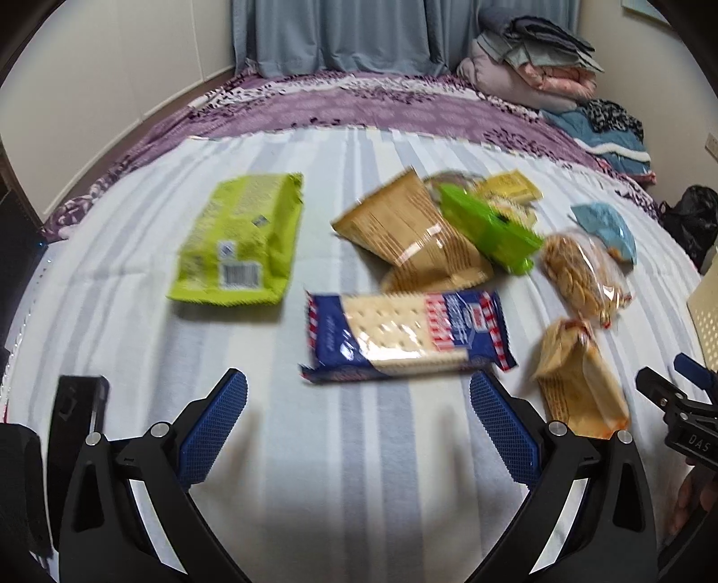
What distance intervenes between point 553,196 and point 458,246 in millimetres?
255

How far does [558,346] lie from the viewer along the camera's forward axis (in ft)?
0.407

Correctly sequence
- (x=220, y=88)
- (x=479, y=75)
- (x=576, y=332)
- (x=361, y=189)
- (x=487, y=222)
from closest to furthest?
(x=576, y=332) → (x=487, y=222) → (x=361, y=189) → (x=220, y=88) → (x=479, y=75)

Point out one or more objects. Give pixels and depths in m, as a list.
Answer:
- lime-green bag [242,242]: 0.162 m
- blue-and-red cracker pack [406,337]: 0.145 m
- tan pack [413,233]: 0.166 m
- bright green pack [489,229]: 0.154 m
- striped bedspread [313,471]: 0.117 m
- orange-brown pastry pack [579,386]: 0.116 m

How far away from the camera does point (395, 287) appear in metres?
0.167

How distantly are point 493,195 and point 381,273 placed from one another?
0.147 m

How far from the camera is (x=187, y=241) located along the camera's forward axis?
16.4cm

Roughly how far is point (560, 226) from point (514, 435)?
270mm

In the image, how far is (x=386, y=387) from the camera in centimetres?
14.4

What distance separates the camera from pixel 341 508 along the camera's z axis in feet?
0.344

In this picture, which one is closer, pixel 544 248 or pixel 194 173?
pixel 544 248

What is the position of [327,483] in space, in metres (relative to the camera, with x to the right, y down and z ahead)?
(-0.014, 0.094, 0.113)

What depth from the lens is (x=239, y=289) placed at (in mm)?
166

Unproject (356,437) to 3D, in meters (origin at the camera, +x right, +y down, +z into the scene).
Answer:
(0.000, 0.074, 0.128)

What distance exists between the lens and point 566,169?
21.67 inches

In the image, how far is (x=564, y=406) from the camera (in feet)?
0.398

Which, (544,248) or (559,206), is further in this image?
(559,206)

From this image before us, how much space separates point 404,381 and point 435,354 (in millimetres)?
23
